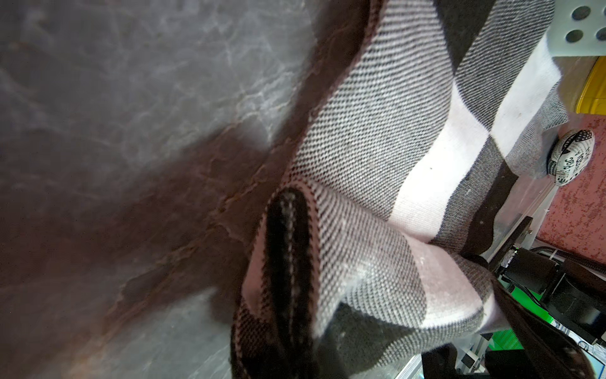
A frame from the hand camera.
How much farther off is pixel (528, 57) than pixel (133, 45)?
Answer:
3.5 inches
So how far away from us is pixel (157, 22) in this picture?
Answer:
2.1 inches
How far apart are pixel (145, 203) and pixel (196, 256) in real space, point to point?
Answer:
1.0 inches
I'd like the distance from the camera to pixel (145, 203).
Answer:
2.6 inches
